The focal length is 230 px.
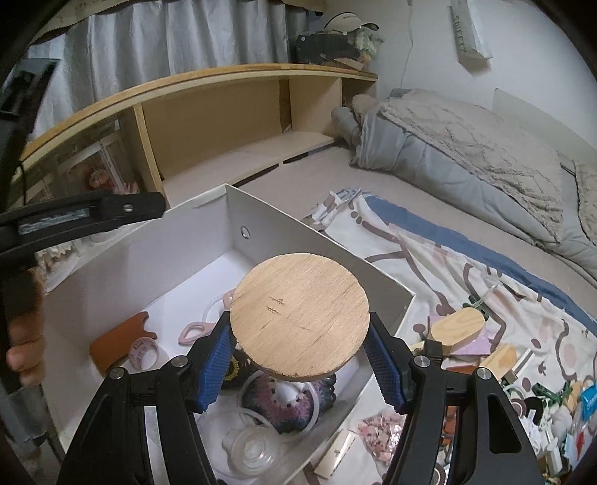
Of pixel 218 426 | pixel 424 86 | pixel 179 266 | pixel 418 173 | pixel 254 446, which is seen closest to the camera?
pixel 254 446

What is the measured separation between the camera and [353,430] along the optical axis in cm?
17.8

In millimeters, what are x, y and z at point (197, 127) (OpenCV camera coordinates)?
(-323, -403, 583)

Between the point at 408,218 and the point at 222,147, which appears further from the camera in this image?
the point at 222,147

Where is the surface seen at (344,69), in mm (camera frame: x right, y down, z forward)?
(156, -674, 616)

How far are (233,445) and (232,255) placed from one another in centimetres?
26.1

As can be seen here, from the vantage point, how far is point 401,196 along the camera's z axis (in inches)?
21.07

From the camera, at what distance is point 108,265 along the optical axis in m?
0.186

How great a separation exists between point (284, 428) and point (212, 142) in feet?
2.544

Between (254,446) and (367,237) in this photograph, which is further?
(367,237)

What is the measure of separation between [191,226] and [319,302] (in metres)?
0.227

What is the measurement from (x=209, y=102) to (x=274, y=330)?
0.754m

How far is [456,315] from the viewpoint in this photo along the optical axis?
0.243 meters

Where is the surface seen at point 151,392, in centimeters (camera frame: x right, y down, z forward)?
(-5.1, 4.7, 5.7)

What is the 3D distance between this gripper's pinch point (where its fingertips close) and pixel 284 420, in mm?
133

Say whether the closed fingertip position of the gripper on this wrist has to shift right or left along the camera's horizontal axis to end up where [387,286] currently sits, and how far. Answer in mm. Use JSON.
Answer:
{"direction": "right", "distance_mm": 74}

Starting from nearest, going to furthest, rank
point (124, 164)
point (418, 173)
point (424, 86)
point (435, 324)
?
point (435, 324) < point (124, 164) < point (418, 173) < point (424, 86)

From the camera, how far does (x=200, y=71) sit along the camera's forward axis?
0.312 meters

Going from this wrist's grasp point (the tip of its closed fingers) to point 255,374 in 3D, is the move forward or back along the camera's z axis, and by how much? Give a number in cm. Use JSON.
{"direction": "forward", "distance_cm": 7.7}

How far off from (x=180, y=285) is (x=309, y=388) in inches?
8.67

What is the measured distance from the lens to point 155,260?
0.243m

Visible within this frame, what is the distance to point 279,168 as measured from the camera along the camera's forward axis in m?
0.619

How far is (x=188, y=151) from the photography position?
0.604m

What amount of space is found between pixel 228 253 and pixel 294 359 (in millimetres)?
283

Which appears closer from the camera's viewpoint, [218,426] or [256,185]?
[218,426]

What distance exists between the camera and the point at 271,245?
0.913 feet

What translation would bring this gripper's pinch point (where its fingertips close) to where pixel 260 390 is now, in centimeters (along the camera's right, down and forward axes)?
(-4.0, 9.0, 6.2)
